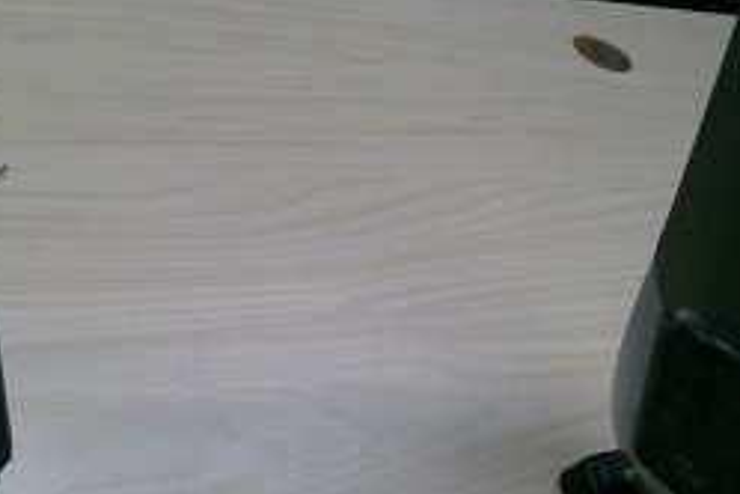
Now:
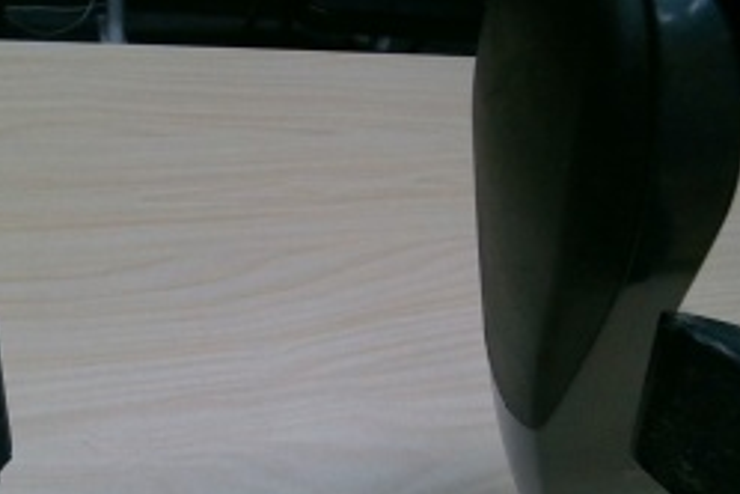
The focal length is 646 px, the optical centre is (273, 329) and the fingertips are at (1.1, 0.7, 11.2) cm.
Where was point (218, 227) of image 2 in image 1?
[265, 153]
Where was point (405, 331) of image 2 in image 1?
[463, 273]
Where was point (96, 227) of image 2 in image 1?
[137, 145]
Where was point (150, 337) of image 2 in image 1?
[198, 264]
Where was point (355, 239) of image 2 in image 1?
[408, 174]
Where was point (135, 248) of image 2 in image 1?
[179, 169]
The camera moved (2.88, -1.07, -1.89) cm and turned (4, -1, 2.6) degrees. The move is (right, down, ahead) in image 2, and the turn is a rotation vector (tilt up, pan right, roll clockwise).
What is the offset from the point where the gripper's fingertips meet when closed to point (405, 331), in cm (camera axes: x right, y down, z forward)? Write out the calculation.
Match in image 1: (463, 273)
Lens distortion: small
Corrected for the turn = (463, 273) rotated by (-4, 1, -2.6) degrees = (473, 309)
Disparity in x = 473 - 405 = 68 px
Pixels from centre = 473 - 273 = 200 px
Depth = (focal length * move right - pixels from centre * move ahead) / disparity = (646 * 2.88 - 200 * (-1.89)) / 68 = (1860.48 - (-378)) / 68 = 2238.48 / 68 = 32.9 cm
Right of the camera = (x - centre x) * depth / focal length = (405 - 273) * 32.9 / 646 = 6.7 cm
Down from the camera = (y - centre y) * depth / focal length = (331 - 329) * 32.9 / 646 = 0.1 cm
From the fingertips = (right, down, depth) - fingertips = (6.7, 0.1, 32.9) - (1.1, 0.7, 11.2) = (5.6, -0.6, 21.7) cm
Between the fingers? no
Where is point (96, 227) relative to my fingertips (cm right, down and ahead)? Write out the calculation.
Match in image 1: (137, 145)
Lens distortion: small
Corrected for the turn = (137, 145) rotated by (-4, 1, -2.6) degrees = (144, 199)
Disparity in x = 144 - 96 = 48 px
Pixels from centre = 144 - 273 = -129 px
Depth = (focal length * move right - pixels from centre * move ahead) / disparity = (646 * 2.88 - (-129) * (-1.89)) / 48 = (1860.48 - 243.81) / 48 = 1616.67 / 48 = 33.7 cm
Right of the camera = (x - centre x) * depth / focal length = (96 - 273) * 33.7 / 646 = -9.2 cm
Down from the camera = (y - centre y) * depth / focal length = (227 - 329) * 33.7 / 646 = -5.3 cm
From the fingertips = (right, down, depth) - fingertips = (-9.2, -5.3, 33.7) - (1.1, 0.7, 11.2) = (-10.3, -6.0, 22.5) cm
Between the fingers? no
